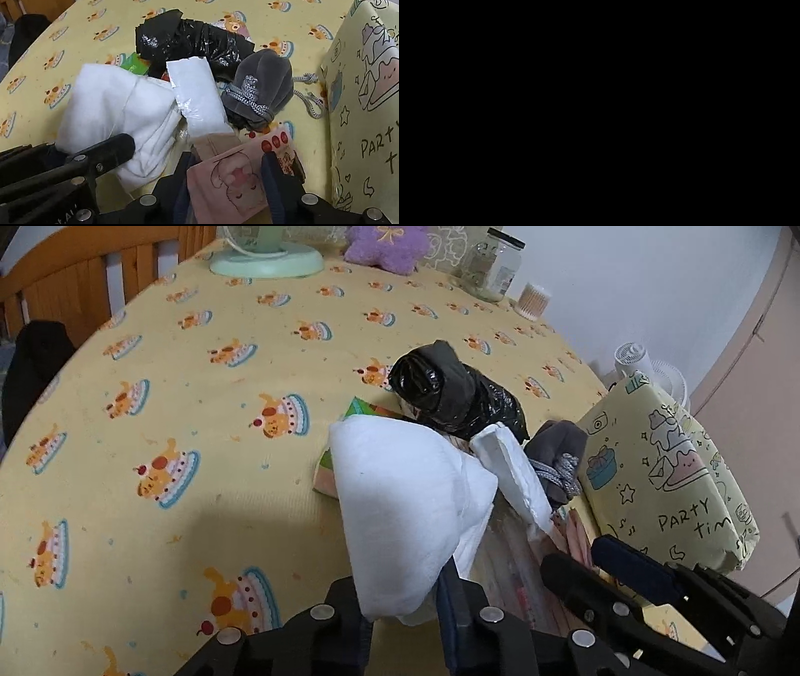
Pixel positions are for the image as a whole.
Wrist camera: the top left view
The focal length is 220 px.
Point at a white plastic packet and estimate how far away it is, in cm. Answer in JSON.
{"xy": [197, 94], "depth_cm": 14.1}
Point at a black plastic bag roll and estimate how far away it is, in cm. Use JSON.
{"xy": [186, 41], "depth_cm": 16.3}
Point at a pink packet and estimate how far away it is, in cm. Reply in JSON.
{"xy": [229, 188], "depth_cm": 10.7}
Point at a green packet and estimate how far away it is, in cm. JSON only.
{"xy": [137, 64], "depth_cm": 17.9}
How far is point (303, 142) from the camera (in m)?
0.165
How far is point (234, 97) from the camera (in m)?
0.146
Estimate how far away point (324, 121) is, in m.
0.178
